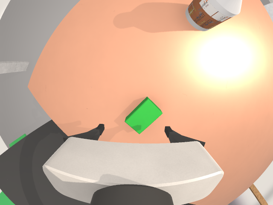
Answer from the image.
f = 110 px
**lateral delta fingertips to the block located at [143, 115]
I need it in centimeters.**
Right 1.4 centimeters

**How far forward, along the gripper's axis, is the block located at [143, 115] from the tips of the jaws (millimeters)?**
35 millimeters

